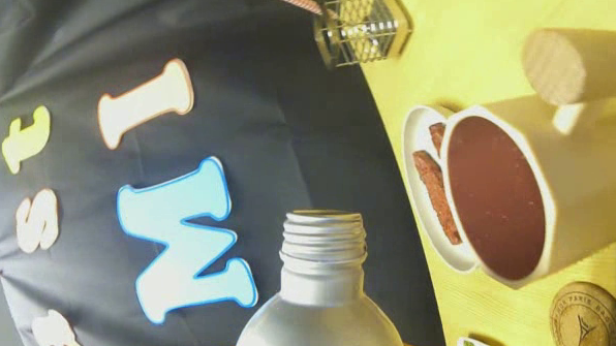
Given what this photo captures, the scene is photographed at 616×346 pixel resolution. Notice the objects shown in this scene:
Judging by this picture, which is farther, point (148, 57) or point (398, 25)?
point (148, 57)

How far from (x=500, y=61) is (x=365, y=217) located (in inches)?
17.27

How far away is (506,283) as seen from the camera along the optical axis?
0.108 metres

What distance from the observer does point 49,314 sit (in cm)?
68.0

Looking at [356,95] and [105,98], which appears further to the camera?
[105,98]

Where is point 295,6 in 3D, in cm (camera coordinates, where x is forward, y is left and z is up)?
(72.8, 3.4, 46.4)

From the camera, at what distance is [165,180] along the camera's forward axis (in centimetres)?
68.4

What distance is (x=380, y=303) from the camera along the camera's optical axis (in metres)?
0.590

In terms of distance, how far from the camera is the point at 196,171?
67.3cm

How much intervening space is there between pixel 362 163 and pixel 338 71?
0.231 meters

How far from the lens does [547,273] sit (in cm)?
8.8

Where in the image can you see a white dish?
[426,185]

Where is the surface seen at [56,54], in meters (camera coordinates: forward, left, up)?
(0.763, 0.764, 0.450)

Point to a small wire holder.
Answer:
(362, 28)

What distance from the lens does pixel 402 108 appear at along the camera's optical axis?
51.7 centimetres

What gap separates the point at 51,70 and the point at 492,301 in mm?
1225

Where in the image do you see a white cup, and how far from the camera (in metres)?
(589, 180), 0.079 metres

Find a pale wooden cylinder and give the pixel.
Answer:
[610, 64]

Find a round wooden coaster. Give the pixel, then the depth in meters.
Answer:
(589, 329), 0.148 meters

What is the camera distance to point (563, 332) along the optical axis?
0.580ft

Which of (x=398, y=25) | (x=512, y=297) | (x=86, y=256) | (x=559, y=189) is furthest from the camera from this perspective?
(x=86, y=256)

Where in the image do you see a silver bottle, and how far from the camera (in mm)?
[320,345], 88 mm

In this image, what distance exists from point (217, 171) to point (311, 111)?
23.4 cm
